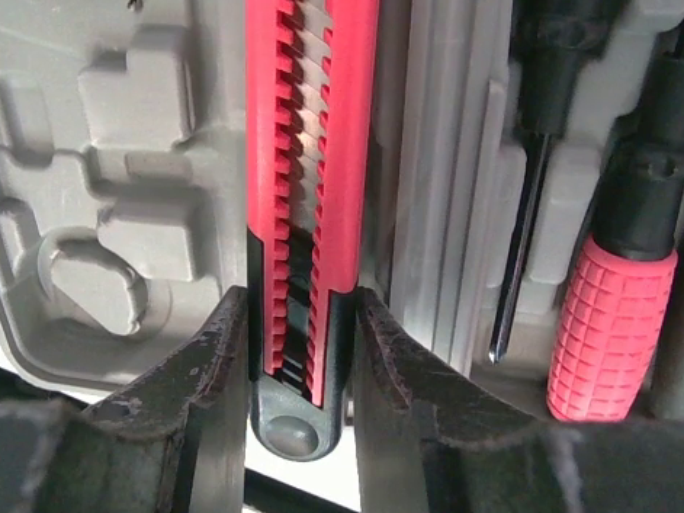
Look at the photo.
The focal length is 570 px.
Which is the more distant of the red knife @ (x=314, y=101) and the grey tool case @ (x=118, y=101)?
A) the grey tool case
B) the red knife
A) the grey tool case
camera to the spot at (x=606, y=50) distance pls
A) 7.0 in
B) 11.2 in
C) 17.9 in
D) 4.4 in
D) 4.4 in
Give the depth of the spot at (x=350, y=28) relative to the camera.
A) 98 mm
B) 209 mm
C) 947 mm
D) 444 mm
A) 98 mm
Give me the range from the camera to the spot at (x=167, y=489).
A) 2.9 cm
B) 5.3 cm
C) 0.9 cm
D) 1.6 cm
B) 5.3 cm
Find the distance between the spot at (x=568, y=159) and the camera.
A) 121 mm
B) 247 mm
A) 121 mm
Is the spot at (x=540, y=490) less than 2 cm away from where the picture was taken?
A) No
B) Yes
A) No
